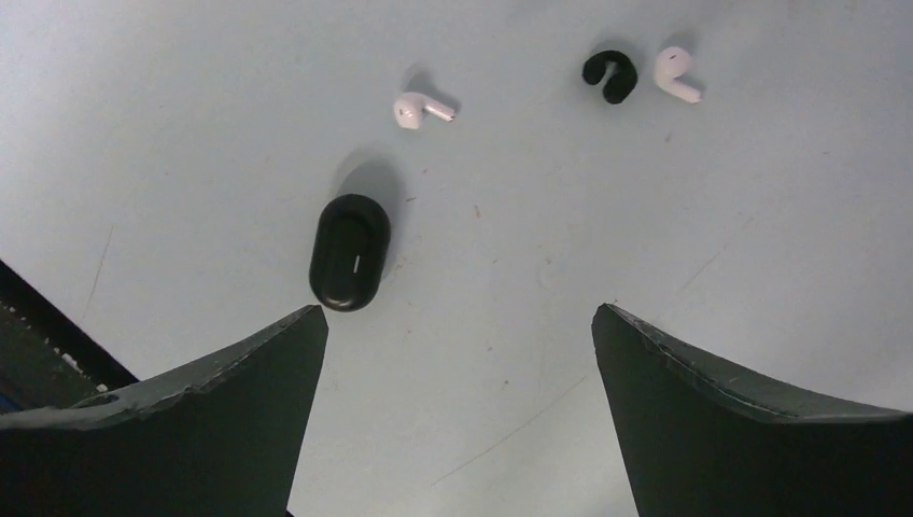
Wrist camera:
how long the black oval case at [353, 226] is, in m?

0.063 m

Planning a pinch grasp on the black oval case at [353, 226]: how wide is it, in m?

0.039 m

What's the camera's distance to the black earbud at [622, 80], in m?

0.226 m

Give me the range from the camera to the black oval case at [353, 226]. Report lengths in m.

0.245 m

